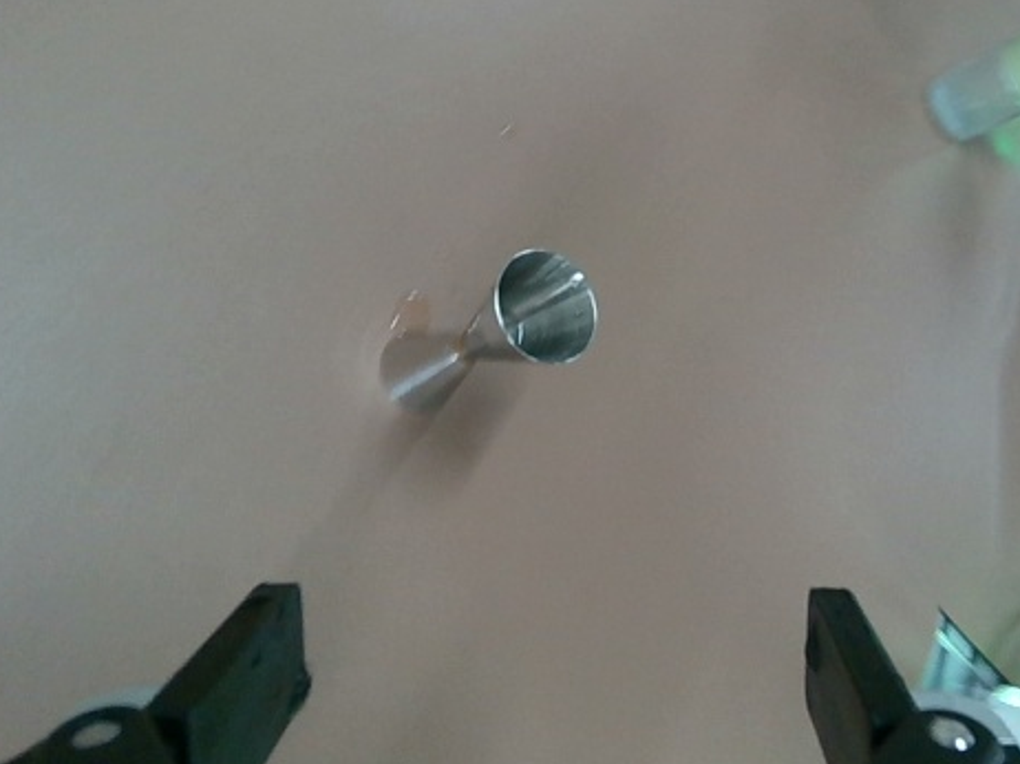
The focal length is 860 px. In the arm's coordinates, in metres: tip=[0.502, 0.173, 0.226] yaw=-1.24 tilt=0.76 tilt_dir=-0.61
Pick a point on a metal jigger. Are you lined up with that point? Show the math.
Metal jigger: pixel (539, 314)
Spot straight below the gripper: (236, 592)
Offset right in the picture ≈ 0.083 m
Offset up in the picture ≈ 0.106 m
Picture right, in the arm's axes = (cos(yaw), sin(yaw)) = (cos(-1.24), sin(-1.24)) = (0.325, -0.946)
Picture up, in the arm's axes = (-sin(yaw), cos(yaw)) = (0.946, 0.325)
Move = offset right * picture right + offset up * picture up = 0.083 * (0.325, -0.946) + 0.106 * (0.946, 0.325) = (0.127, -0.044) m
Goal = tip + move = (0.502, 0.173) + (0.127, -0.044) = (0.629, 0.129) m
Distance to move = sqrt(0.127^2 + (-0.044)^2) = 0.134 m
Lined up (within 0.02 m)? 0.134 >= 0.02, so no
